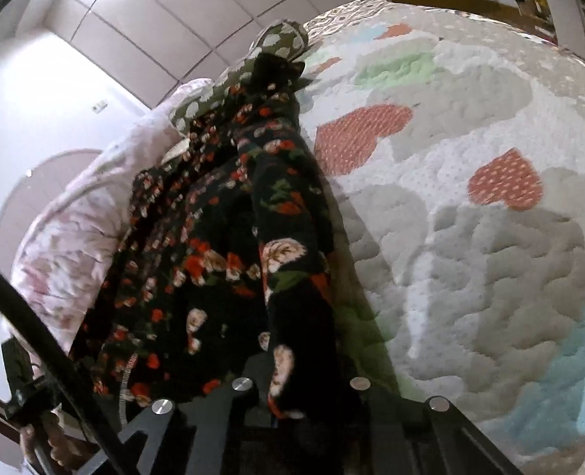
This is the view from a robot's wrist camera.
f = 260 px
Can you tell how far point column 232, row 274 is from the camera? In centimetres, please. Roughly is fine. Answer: 15 cm
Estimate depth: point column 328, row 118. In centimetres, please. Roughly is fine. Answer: 23 cm
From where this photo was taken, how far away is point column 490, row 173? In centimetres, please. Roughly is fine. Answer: 10 cm
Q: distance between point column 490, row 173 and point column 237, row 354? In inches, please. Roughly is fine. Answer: 6 in
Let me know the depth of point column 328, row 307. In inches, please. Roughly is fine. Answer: 4 in
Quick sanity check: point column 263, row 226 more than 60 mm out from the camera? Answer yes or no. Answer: yes
